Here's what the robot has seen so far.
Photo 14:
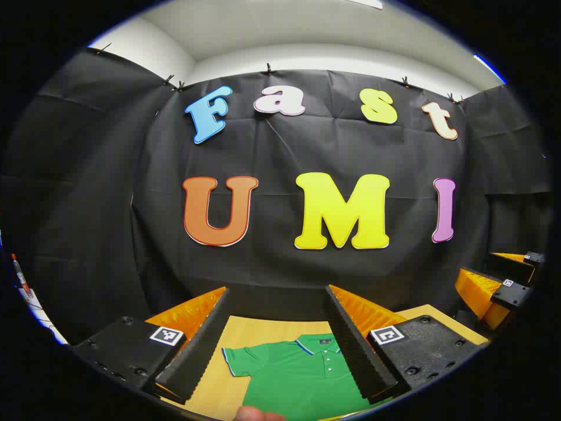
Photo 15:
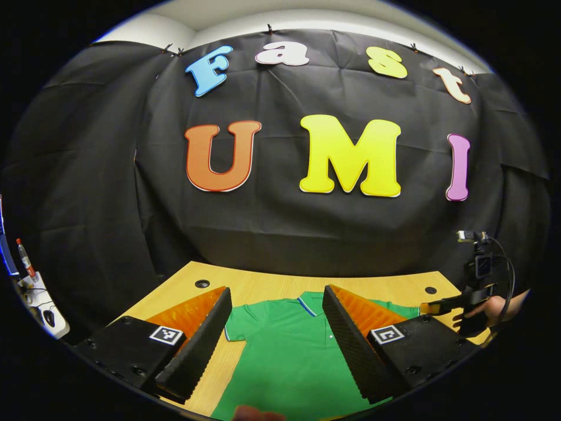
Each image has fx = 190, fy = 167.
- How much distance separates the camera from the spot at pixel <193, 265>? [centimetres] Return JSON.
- {"result_cm": 65.0}
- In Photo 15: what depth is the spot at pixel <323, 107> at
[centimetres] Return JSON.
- {"result_cm": 51.3}
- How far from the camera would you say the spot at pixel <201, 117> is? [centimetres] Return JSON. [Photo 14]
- {"result_cm": 67.9}
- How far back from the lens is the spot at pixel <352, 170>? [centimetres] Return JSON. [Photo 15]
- {"result_cm": 53.5}
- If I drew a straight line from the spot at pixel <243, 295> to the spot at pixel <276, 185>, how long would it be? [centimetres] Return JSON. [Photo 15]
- {"result_cm": 39.7}
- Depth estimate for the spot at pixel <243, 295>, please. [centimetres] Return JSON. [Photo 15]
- {"result_cm": 49.7}
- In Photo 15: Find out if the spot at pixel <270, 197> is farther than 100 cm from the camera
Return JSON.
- {"result": false}
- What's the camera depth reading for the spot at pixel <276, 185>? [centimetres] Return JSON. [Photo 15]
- {"result_cm": 58.6}
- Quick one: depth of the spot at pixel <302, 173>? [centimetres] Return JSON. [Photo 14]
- {"result_cm": 61.7}
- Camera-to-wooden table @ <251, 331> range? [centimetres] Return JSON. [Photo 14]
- {"result_cm": 49.5}
